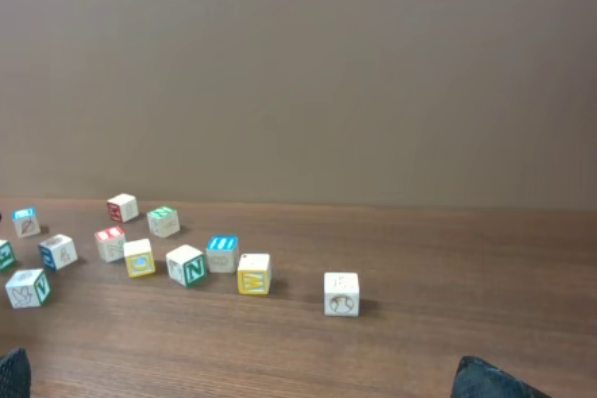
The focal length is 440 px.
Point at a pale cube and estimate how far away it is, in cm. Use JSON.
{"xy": [341, 282], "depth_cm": 39.8}
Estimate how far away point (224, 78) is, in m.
0.60
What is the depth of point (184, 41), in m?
0.59
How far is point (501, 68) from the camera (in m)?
0.51
